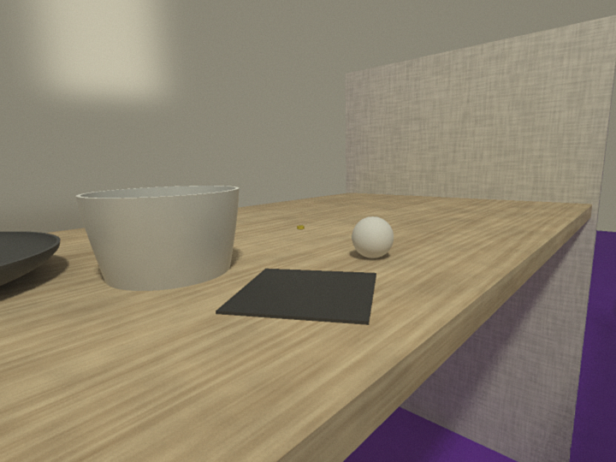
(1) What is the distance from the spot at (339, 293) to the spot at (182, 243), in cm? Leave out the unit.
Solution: 13.0
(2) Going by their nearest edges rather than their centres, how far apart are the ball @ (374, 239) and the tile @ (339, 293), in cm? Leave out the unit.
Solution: 4.3
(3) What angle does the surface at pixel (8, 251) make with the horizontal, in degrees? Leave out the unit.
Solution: 28
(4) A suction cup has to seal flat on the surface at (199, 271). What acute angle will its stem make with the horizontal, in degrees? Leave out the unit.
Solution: 12
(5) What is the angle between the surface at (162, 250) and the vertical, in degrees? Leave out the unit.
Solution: 11
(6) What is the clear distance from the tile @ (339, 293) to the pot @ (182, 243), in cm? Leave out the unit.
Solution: 3.4
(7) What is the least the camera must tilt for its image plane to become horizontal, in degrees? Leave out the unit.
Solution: 79
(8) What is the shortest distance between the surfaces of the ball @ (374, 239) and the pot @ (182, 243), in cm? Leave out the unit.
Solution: 11.7
